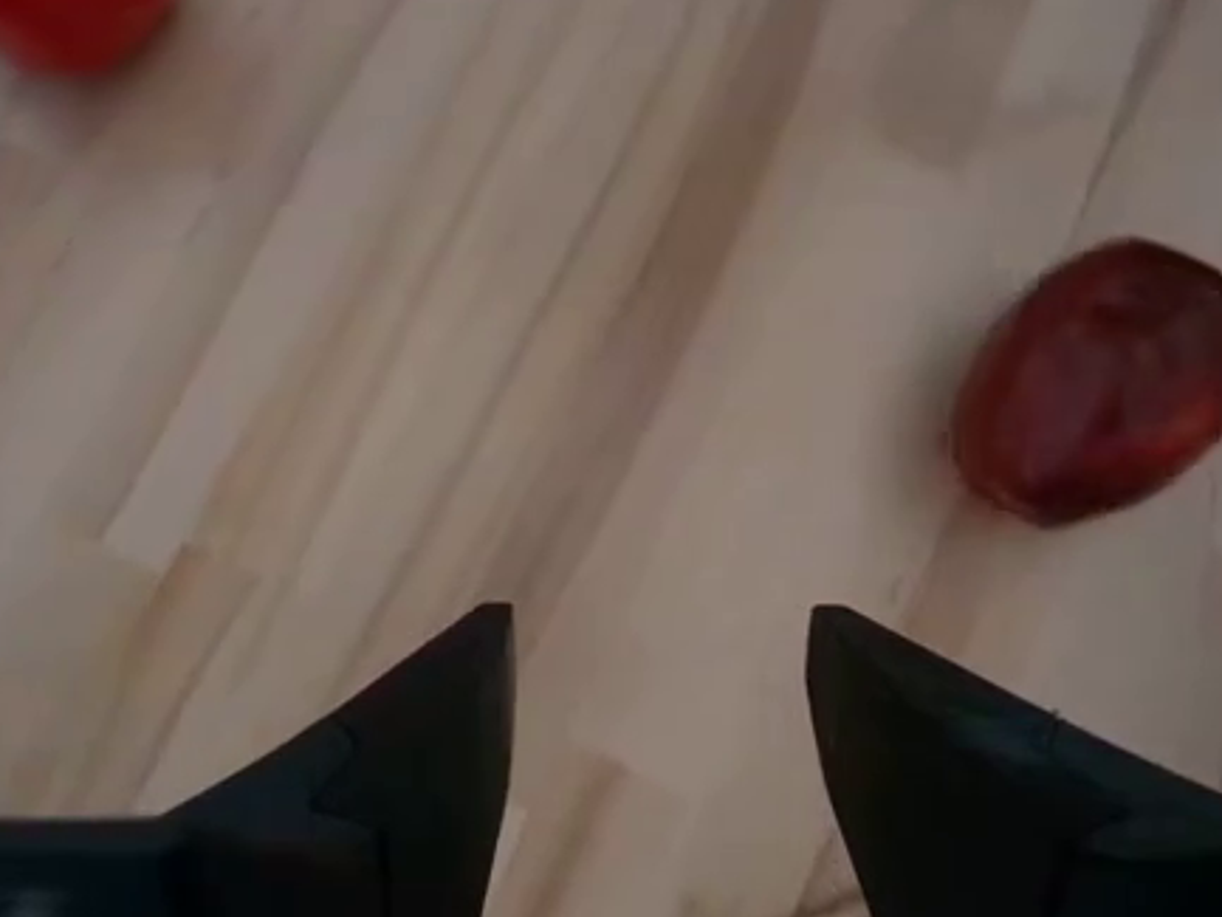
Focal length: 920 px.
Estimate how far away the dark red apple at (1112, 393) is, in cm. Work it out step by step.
True span ≈ 6.7 cm
Opposite edges: (1021, 303), (1185, 466)
Span in pixels = √((1185 - 1021)² + (466 - 303)²) = 231 px
Distance = focal length × true span / span in pixels = 920 × 6.7 / 231 = 26.7 cm
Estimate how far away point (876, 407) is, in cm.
32.3
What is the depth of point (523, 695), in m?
0.298
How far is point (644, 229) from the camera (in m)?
0.322
